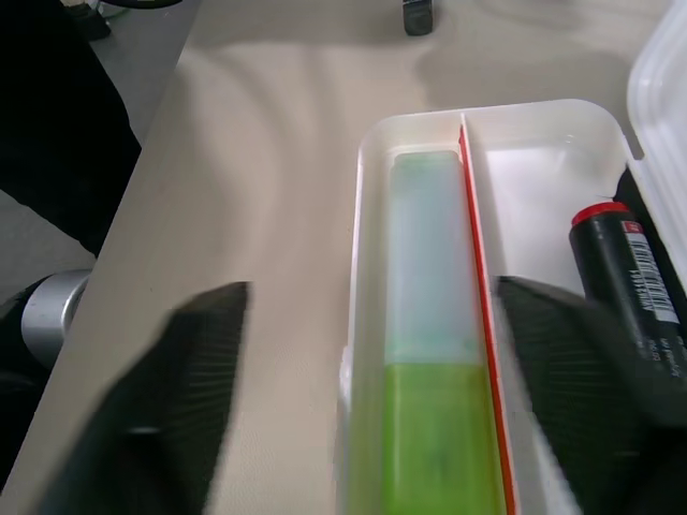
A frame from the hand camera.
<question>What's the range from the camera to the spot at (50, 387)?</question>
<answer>5.5 inches</answer>
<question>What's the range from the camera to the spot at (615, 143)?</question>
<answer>5.6 inches</answer>
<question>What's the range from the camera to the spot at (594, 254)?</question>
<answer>4.7 inches</answer>
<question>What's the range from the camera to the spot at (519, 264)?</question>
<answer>5.4 inches</answer>
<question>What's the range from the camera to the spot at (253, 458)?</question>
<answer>4.6 inches</answer>
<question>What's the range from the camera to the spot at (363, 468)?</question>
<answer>4.3 inches</answer>
